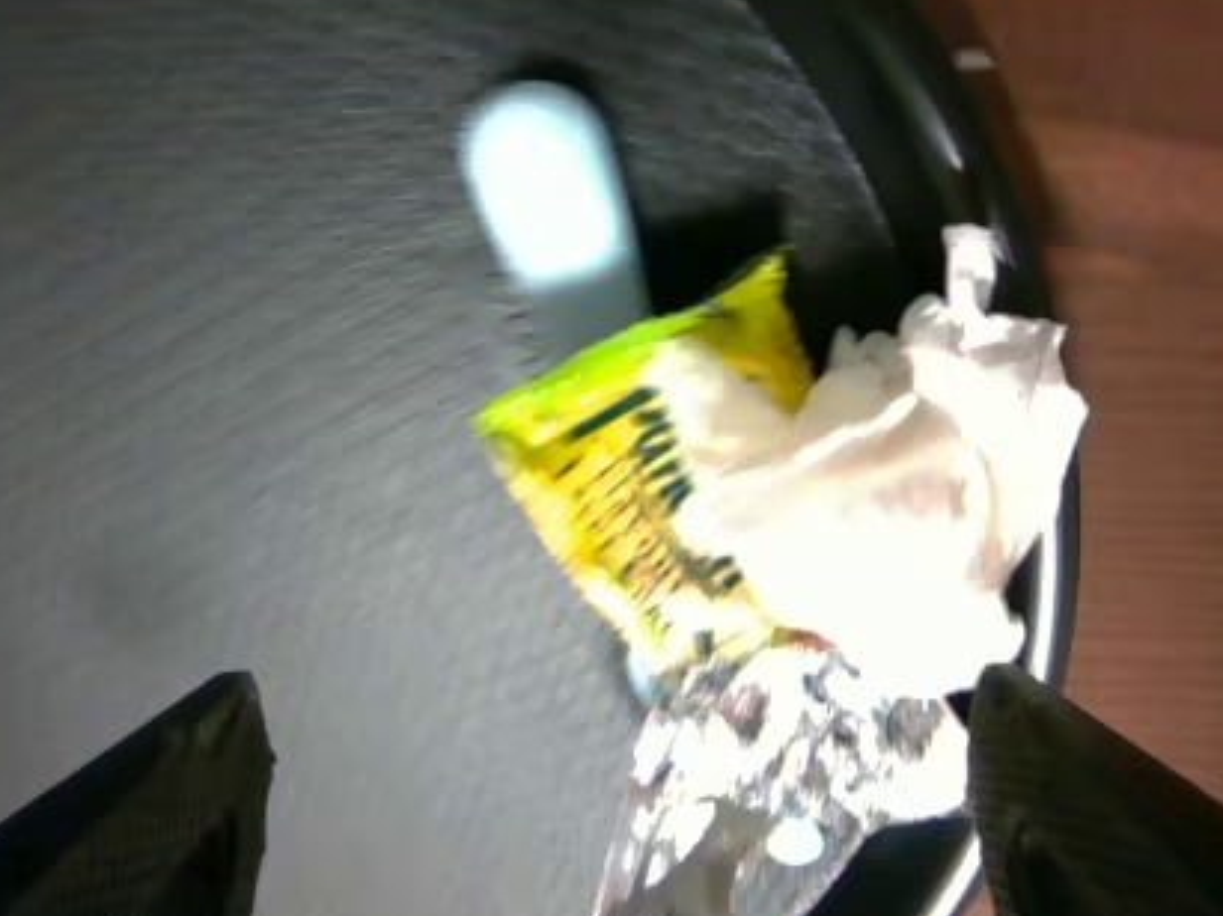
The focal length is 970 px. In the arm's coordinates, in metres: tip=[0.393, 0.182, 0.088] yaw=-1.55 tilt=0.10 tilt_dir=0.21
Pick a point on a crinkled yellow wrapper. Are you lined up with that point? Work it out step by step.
Crinkled yellow wrapper: at (578, 429)
Where the gripper would land: (628, 479)
Error right in the picture ≈ -0.008 m
Error up in the picture ≈ 0.010 m
Picture right, in the arm's axes = (cos(yaw), sin(yaw)) = (cos(-1.55), sin(-1.55)) = (0.021, -1.000)
Picture up, in the arm's axes = (-sin(yaw), cos(yaw)) = (1.000, 0.021)
Move = error right × picture right + error up × picture up = -0.008 × (0.021, -1.000) + 0.010 × (1.000, 0.021) = (0.010, 0.008) m
New position = tip + move = (0.393, 0.182) + (0.010, 0.008) = (0.403, 0.190) m
Length of the move = √(0.010² + 0.008²) = 0.013 m
Lined up (within 0.02 m)? 0.013 < 0.02, so yes
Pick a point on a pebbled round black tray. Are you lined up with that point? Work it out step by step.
Pebbled round black tray: at (102, 340)
Where the gripper would land: (628, 479)
Error right in the picture ≈ -0.097 m
Error up in the picture ≈ 0.017 m
Picture right, in the arm's axes = (cos(yaw), sin(yaw)) = (cos(-1.55), sin(-1.55)) = (0.021, -1.000)
Picture up, in the arm's axes = (-sin(yaw), cos(yaw)) = (1.000, 0.021)
Move = error right × picture right + error up × picture up = -0.097 × (0.021, -1.000) + 0.017 × (1.000, 0.021) = (0.015, 0.097) m
New position = tip + move = (0.393, 0.182) + (0.015, 0.097) = (0.408, 0.279) m
Length of the move = √(0.015² + 0.097²) = 0.098 m
Lined up (within 0.02 m)? 0.098 ≥ 0.02, so no
